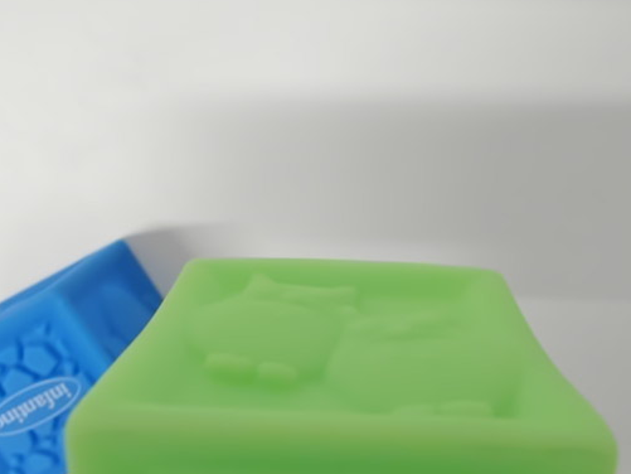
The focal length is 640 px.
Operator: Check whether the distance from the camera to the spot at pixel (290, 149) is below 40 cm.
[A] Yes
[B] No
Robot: [A]
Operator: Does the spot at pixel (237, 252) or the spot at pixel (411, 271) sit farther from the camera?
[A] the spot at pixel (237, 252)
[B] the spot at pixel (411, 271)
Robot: [A]
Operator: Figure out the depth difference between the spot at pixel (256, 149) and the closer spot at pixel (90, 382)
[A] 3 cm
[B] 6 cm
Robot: [A]
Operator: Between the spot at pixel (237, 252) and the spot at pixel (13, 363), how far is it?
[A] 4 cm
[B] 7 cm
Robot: [B]
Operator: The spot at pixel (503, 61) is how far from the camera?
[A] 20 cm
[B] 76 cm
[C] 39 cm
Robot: [A]
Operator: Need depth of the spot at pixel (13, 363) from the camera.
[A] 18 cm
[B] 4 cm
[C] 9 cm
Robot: [A]
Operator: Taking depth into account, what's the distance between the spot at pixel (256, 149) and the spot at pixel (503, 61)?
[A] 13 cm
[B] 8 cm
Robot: [B]
